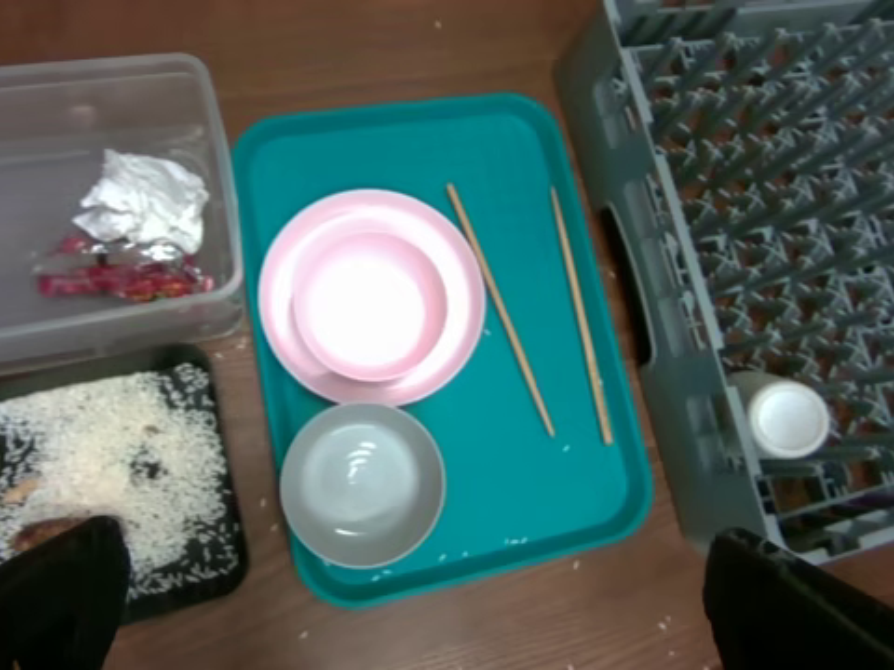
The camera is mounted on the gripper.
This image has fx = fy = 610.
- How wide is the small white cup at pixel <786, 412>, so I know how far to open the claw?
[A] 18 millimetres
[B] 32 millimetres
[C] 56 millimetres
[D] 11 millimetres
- [C]
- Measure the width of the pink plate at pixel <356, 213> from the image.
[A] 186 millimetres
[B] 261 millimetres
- [A]
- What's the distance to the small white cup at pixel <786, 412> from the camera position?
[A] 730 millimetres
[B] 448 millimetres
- [B]
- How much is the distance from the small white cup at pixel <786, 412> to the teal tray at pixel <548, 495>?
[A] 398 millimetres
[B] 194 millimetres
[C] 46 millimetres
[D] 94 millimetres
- [B]
